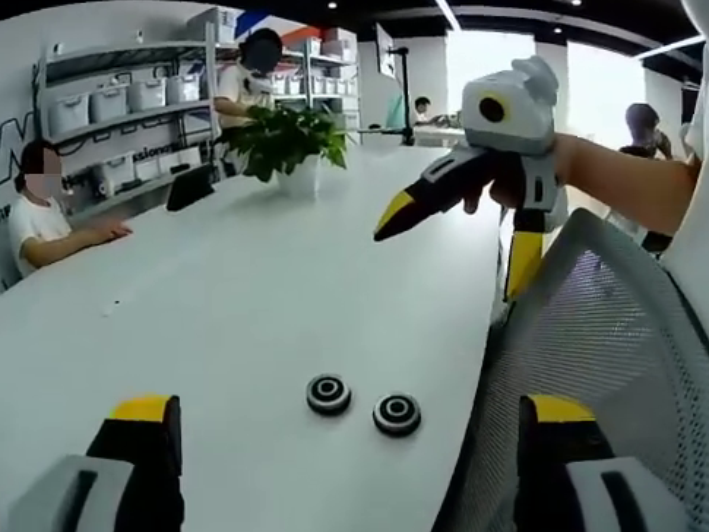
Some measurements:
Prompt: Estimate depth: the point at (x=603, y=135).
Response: 3549 millimeters.

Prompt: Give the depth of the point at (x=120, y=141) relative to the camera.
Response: 2006 millimeters.

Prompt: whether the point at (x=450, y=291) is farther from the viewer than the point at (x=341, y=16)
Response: No.

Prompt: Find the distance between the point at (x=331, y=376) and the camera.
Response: 298 millimeters.

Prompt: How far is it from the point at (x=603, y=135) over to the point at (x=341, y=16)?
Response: 4794 millimeters.

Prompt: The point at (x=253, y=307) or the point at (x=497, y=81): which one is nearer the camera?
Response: The point at (x=497, y=81).

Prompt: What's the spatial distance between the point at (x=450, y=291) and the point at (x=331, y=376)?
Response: 239 millimeters.

